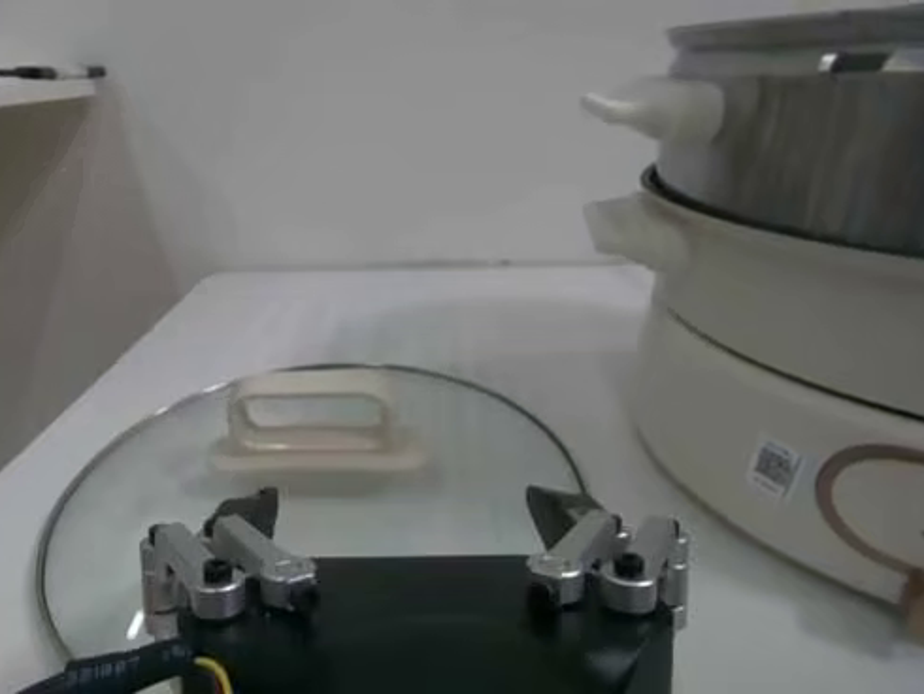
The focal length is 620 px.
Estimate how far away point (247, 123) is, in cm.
63.1
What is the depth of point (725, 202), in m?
0.254
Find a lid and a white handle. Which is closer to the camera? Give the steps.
Lid: pixel (444, 449), depth ≈ 36.3 cm
White handle: pixel (670, 106), depth ≈ 25.4 cm
Depths: 25.4 < 36.3
Answer: white handle
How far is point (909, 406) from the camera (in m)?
0.214
